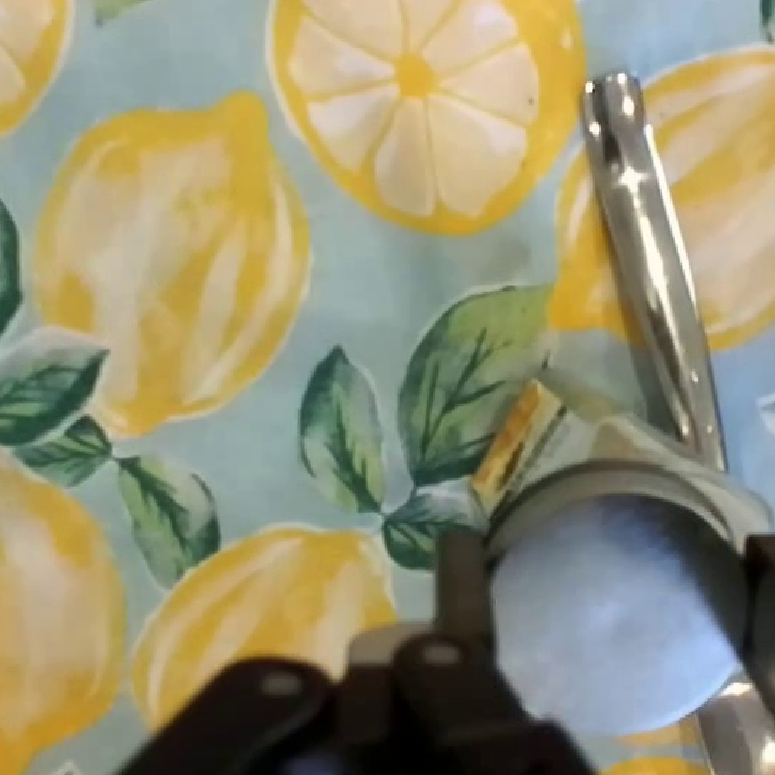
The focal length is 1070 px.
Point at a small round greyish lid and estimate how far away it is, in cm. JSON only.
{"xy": [615, 582], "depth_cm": 17.1}
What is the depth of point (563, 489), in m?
0.17
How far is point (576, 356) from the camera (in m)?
0.27
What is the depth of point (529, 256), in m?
0.27
